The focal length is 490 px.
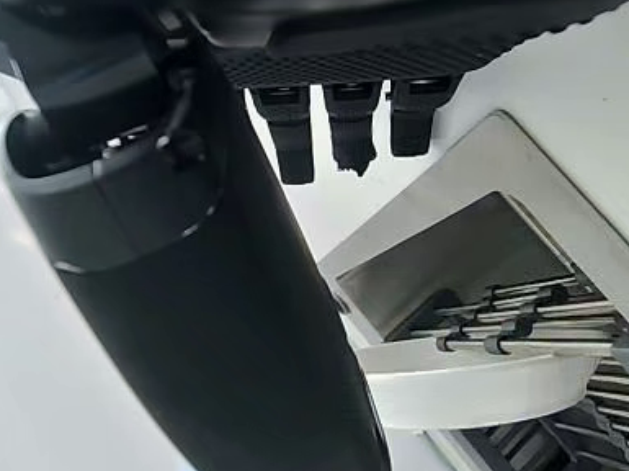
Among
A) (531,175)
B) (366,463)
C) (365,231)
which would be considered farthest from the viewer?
(365,231)

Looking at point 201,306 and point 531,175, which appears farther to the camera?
point 531,175

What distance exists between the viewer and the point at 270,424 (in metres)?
0.071

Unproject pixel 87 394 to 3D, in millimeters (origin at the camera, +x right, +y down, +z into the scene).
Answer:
(-235, 164, 510)

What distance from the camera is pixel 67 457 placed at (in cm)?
50.0

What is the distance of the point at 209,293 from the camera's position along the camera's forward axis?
0.060 meters

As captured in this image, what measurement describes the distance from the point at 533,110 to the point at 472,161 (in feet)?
0.119

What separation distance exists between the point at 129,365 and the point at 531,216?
12.4 cm

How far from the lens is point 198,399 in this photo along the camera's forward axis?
0.218 ft

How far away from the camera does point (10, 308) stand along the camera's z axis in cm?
51.2

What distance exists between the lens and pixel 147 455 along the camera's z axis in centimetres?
51.0

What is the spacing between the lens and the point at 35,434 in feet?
1.635

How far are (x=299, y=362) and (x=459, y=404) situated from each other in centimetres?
19.3

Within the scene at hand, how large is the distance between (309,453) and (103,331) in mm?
35

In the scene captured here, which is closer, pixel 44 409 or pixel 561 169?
pixel 561 169

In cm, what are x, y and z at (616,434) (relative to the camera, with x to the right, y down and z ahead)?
(20.7, 13.6, 36.2)

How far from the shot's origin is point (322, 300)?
0.071 meters

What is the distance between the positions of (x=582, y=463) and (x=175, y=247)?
1.506ft

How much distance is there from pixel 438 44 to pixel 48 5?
5.1cm

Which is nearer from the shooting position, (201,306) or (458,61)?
(201,306)

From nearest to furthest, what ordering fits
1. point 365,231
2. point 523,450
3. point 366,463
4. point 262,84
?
point 366,463 → point 262,84 → point 365,231 → point 523,450

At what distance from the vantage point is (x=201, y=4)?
51 millimetres

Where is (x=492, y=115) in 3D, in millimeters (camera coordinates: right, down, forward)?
(48, -33, 135)
